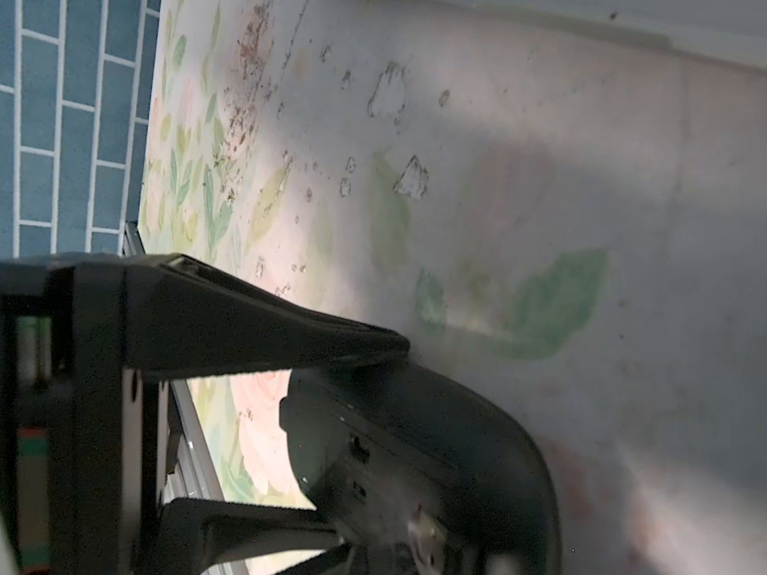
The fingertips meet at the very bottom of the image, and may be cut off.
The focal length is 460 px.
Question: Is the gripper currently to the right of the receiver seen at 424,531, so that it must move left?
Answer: No

